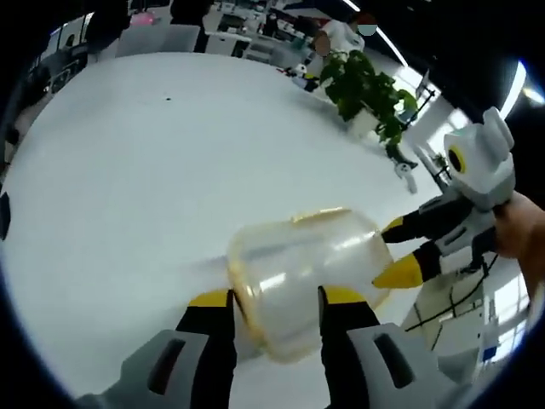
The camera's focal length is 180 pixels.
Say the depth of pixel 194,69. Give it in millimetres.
436 millimeters
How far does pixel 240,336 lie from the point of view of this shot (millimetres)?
141 millimeters
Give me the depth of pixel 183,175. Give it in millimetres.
216 millimeters
